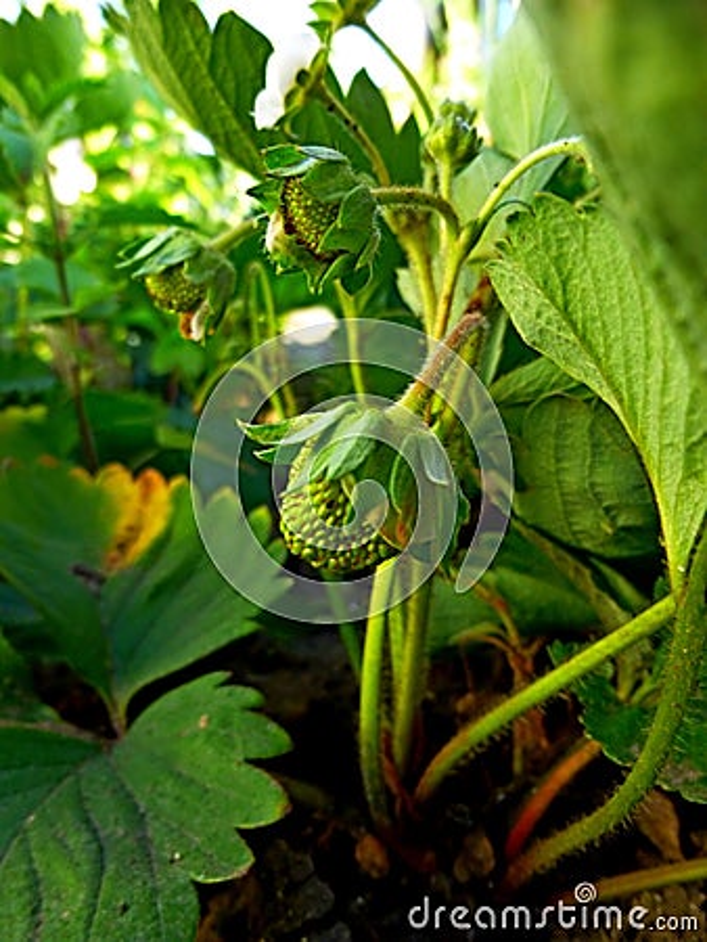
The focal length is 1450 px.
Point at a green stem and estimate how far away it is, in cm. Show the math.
Pixel: (72, 331)
Endpoints: (44, 168), (90, 469)
Apparent span = sqrt((90 - 44)**2 + (469 - 168)**2) = 304 px
True span ~ 6.7 cm
Distance from the camera = focal length * true span / apparent span = 1450 * 6.7 / 304 = 32.0 cm
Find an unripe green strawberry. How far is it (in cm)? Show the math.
Pixel: (325, 520)
Endpoints: (289, 474), (362, 568)
Apparent span = sqrt((362 - 289)**2 + (568 - 474)**2) = 119 px
True span ~ 1.5 cm
Distance from the camera = focal length * true span / apparent span = 1450 * 1.5 / 119 = 18.3 cm
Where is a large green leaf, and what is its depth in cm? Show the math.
Pixel: (515, 124)
Endpoints: (486, 245), (532, 24)
Apparent span = sqrt((532 - 486)**2 + (245 - 24)**2) = 226 px
True span ~ 3.6 cm
Distance from the camera = focal length * true span / apparent span = 1450 * 3.6 / 226 = 23.1 cm
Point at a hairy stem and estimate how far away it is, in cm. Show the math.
Pixel: (375, 698)
Endpoints: (375, 823), (379, 566)
Apparent span = sqrt((379 - 375)**2 + (823 - 566)**2) = 257 px
True span ~ 3.8 cm
Distance from the camera = focal length * true span / apparent span = 1450 * 3.8 / 257 = 21.4 cm
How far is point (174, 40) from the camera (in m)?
0.227
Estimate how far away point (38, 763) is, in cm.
22.4
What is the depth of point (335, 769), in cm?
24.6
